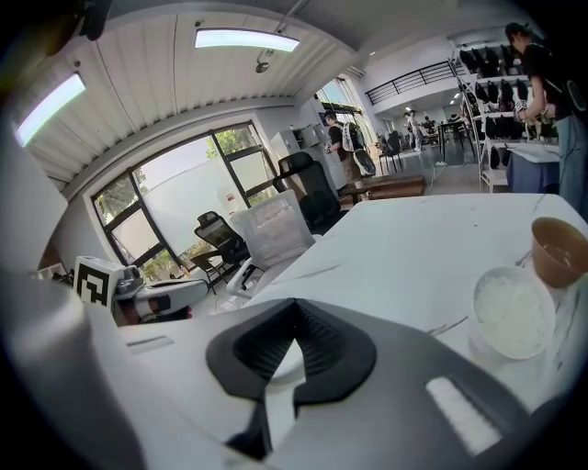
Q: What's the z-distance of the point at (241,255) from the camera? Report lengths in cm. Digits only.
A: 161.5
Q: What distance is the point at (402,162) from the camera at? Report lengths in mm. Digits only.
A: 2644
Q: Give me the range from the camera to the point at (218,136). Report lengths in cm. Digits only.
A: 225.0
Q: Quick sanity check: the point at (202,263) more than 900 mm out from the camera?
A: yes
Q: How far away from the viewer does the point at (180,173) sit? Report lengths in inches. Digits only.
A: 76.9
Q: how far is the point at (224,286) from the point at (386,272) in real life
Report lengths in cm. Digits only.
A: 234.5
